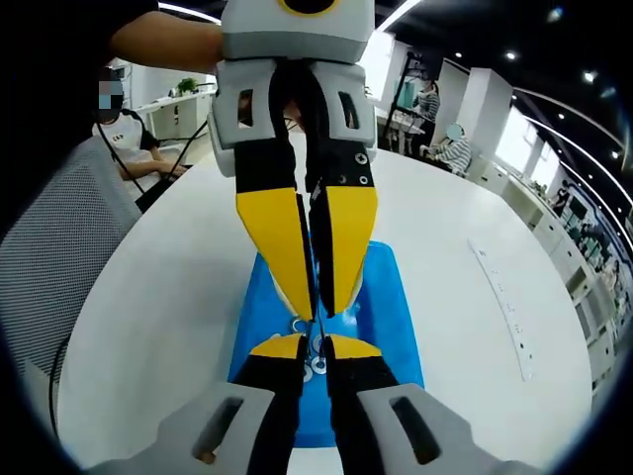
Q1. Is pixel (353, 332) nearer the camera than pixel (263, 248), or is it the reverse?
a: pixel (263, 248)
b: pixel (353, 332)
A1. a

Q2. How far into the scene is pixel (214, 339), counting from the camera?
a: 14.8 centimeters
b: 8.7 centimeters
A2. a

Q3. Tell me the distance from the viewpoint to pixel (243, 208).
a: 6.6 centimeters
b: 4.6 centimeters
A3. a

Q4. Give me the range from the camera to pixel (440, 326).
a: 39.4 centimeters
b: 9.6 centimeters
c: 19.5 centimeters
A4. c

